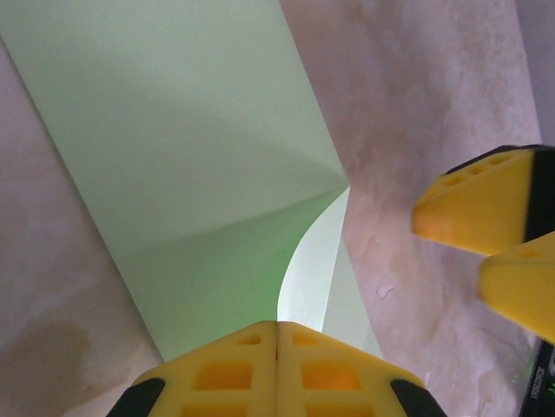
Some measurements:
**Question:** Estimate the distance that separates the spot at (24,389) and the spot at (198,314). I need it in m. Just the number.
**Answer:** 0.049

**Question:** Estimate the distance that separates the spot at (212,154) and the spot at (281,348). I need it in m. Just the number.
**Answer:** 0.075

**Question:** Estimate the distance that separates the spot at (51,178) and the spot at (418,233). I need it in m. Just the number.
**Answer:** 0.157

**Question:** What distance is the spot at (51,178) from the camera at? I need it in m. Just the number.
**Answer:** 0.094

**Question:** Distance of the spot at (212,154) from the lens? I need it in m. Just the number.
**Answer:** 0.128

